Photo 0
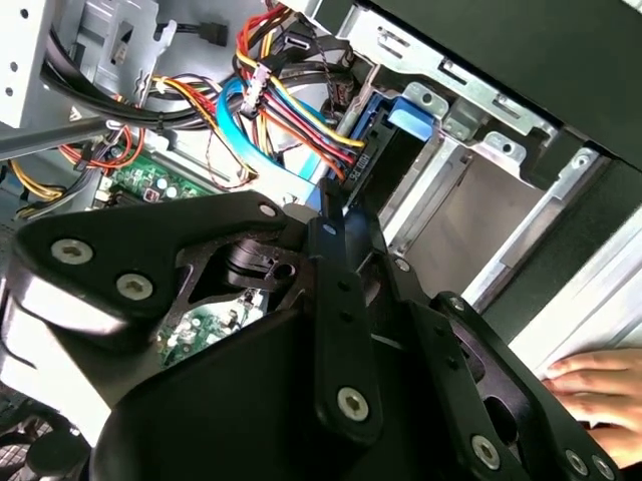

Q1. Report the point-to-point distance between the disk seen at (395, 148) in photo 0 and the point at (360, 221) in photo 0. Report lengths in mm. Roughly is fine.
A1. 35 millimetres

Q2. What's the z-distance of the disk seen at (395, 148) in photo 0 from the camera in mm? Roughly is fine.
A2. 157 millimetres

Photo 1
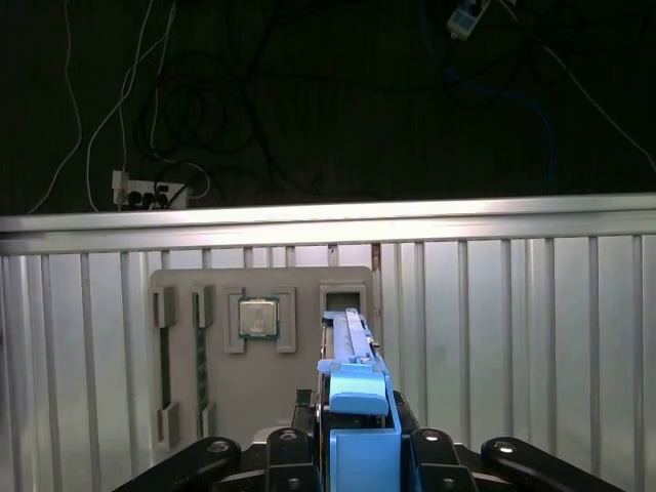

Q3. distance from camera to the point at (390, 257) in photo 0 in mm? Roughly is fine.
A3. 129 millimetres

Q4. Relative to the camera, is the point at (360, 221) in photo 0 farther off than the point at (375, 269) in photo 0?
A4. yes

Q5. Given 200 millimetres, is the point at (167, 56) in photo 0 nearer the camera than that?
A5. no

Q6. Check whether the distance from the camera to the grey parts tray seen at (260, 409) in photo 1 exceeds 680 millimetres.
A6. no

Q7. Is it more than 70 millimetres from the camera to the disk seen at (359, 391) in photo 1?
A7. yes

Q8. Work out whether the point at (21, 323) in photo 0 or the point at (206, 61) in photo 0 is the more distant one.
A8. the point at (206, 61) in photo 0

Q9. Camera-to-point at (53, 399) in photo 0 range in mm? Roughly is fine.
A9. 70 millimetres

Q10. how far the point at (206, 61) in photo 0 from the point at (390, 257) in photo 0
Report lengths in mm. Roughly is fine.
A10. 235 millimetres

